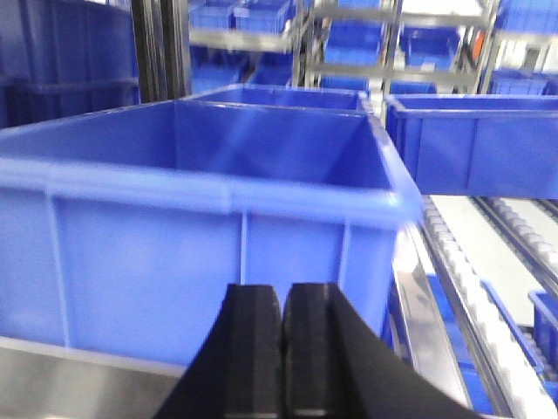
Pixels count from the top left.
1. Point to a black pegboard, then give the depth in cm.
not in view
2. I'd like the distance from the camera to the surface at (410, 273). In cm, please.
48 cm
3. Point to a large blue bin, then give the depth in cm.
(208, 182), 27 cm
